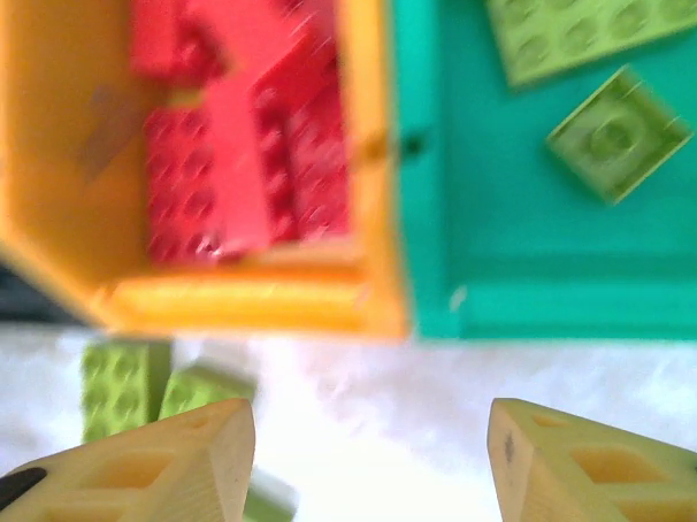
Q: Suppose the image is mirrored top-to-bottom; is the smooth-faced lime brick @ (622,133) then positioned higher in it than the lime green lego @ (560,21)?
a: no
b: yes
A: b
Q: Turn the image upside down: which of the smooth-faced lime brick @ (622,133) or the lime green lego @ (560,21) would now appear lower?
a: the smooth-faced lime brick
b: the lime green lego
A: b
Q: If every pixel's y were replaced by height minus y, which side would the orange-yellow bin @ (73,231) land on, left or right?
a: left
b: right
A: a
